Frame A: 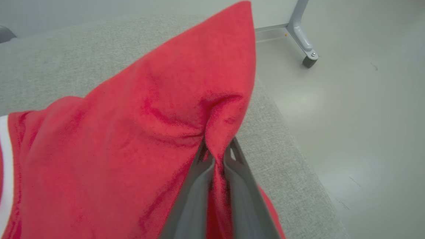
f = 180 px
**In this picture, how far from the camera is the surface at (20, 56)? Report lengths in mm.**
213 mm

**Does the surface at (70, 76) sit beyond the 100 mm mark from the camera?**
yes

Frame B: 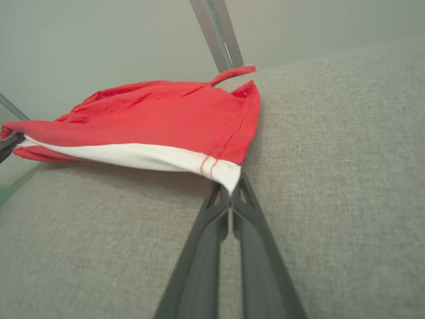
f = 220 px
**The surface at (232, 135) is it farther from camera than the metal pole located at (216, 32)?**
no

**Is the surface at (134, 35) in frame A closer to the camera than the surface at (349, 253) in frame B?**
no

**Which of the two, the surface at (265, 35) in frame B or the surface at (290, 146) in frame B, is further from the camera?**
the surface at (265, 35) in frame B

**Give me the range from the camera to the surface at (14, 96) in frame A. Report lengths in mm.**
185 mm

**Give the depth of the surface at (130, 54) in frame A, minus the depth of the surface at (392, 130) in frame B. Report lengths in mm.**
111 mm

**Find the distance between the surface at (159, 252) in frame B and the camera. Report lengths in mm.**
126 mm

